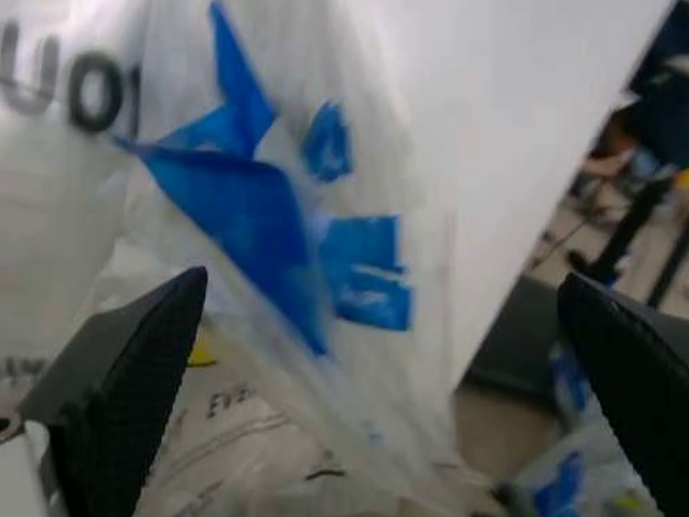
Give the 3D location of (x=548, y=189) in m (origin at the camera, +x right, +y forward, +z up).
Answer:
(0.300, 0.654, 0.074)

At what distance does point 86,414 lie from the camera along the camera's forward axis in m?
0.07

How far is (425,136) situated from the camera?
474mm

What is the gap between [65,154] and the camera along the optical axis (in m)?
0.26

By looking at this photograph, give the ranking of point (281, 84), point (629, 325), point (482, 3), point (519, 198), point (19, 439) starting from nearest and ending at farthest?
point (19, 439), point (629, 325), point (281, 84), point (482, 3), point (519, 198)

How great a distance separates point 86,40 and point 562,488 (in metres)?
0.77

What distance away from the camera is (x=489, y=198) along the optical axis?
589 mm

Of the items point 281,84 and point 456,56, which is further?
point 456,56

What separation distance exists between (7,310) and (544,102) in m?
0.56

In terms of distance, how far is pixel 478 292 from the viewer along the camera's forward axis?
0.69m

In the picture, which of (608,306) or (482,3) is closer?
(608,306)

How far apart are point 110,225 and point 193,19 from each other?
112 millimetres

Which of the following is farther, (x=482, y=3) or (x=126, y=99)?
(x=482, y=3)

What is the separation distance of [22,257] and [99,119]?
3.06 inches

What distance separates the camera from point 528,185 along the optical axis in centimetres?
62.3

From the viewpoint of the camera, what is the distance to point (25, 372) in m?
0.29

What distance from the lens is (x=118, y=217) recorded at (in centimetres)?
29.1

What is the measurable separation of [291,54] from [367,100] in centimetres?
8.5

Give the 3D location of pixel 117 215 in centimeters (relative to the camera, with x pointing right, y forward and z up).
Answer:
(-14.7, 29.0, 2.0)

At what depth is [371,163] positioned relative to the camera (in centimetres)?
40.6

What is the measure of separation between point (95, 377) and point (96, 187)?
227mm

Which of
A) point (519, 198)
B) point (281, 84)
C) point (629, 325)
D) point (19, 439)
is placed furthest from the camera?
point (519, 198)

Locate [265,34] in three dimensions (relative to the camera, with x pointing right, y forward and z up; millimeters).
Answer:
(-56, 321, 118)
